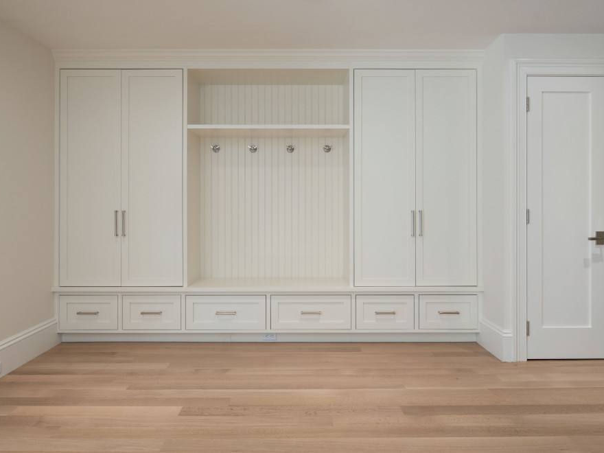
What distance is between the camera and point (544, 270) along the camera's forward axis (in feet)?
9.89

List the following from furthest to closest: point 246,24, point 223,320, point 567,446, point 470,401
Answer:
point 223,320 > point 246,24 > point 470,401 > point 567,446

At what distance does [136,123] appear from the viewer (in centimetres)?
336

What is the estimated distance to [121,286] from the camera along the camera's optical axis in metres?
3.38

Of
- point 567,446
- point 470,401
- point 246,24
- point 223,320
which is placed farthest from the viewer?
point 223,320

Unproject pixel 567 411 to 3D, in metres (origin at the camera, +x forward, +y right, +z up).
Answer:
(2.23, 1.50, -1.05)

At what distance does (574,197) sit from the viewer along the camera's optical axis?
2996 millimetres

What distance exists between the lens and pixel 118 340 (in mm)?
3469

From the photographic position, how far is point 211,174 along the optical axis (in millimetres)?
3846

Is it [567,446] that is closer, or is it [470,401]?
[567,446]

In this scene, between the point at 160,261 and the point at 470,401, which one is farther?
the point at 160,261

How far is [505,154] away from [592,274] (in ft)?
3.70

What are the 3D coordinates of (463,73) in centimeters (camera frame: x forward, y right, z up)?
(338, 139, 131)

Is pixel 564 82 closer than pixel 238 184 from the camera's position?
Yes

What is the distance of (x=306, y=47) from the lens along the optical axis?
329cm

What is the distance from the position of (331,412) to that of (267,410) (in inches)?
14.3

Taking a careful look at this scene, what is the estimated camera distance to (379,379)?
267cm

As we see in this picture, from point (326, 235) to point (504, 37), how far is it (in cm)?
220

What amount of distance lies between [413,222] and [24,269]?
311cm

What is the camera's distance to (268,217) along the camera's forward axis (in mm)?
3879

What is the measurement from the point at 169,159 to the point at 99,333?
1.61 meters

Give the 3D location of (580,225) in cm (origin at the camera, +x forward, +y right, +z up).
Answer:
(300, 212, 1)

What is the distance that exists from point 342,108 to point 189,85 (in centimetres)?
144
